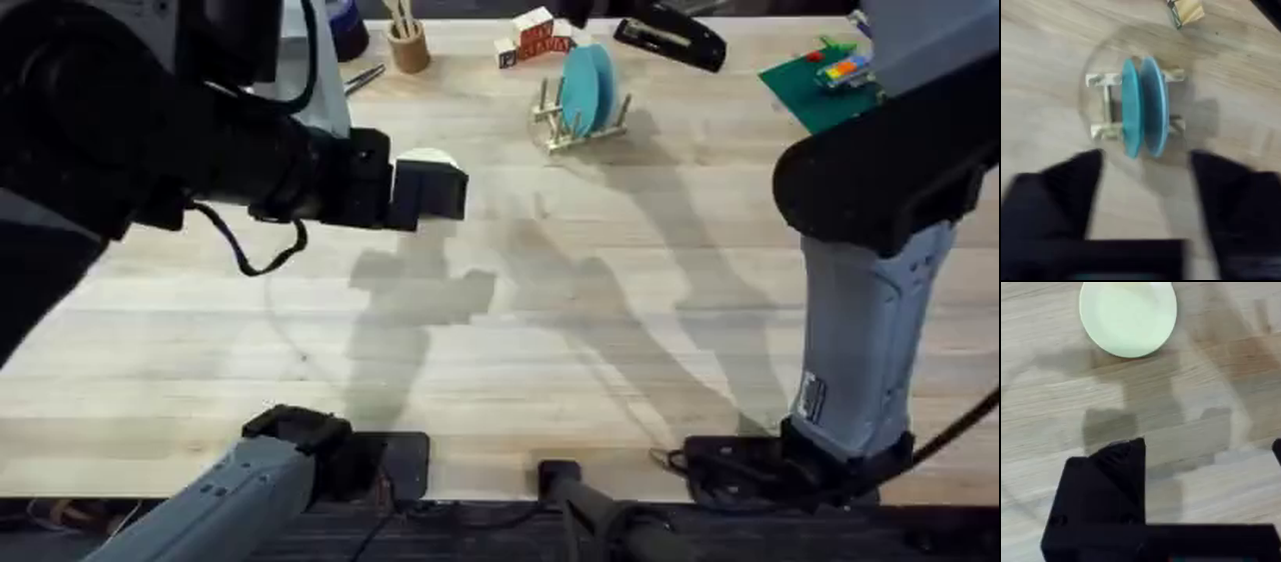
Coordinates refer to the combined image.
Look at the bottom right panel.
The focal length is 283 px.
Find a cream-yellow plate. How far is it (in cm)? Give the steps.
Pixel: (1127, 317)
Endpoints: (1080, 320), (1175, 320)
Size in the image = 1175 - 1080 = 95 px
True size: about 11.2 cm
Distance = focal length * true size / size in the image = 283 * 11.2 / 95 = 33.4 cm
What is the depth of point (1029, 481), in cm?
35.1
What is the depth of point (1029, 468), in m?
0.349
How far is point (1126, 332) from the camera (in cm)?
33.9
